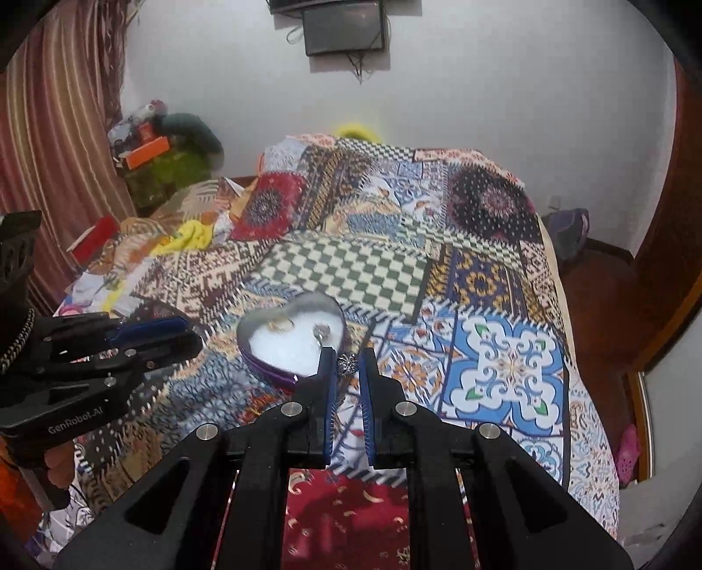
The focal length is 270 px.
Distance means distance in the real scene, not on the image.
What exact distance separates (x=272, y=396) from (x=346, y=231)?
1.158 feet

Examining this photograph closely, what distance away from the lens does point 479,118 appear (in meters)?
1.042

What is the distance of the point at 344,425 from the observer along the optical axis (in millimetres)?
193

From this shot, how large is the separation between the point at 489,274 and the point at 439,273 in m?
0.076

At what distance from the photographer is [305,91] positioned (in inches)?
46.16

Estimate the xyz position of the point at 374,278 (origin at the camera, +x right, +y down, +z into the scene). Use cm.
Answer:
(3.8, -1.3, 32.0)

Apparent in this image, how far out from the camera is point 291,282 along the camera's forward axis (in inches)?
12.95

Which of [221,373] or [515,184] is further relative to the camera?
[515,184]

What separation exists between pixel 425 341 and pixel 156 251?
64.5cm

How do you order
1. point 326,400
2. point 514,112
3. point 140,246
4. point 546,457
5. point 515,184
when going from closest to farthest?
point 326,400 < point 546,457 < point 515,184 < point 140,246 < point 514,112

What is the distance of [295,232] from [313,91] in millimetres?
1095

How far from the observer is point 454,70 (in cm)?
90.4

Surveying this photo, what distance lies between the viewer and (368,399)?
0.086m

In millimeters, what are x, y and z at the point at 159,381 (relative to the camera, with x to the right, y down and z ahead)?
(-195, 98, 230)

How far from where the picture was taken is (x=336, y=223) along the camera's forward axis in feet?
1.742

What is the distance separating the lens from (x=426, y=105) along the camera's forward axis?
1087 mm

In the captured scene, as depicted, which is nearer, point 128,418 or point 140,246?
point 128,418

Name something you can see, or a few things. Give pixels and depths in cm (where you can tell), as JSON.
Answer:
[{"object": "tin", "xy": [263, 322], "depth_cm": 25.1}, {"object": "small ornate silver ring", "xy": [346, 365]}]
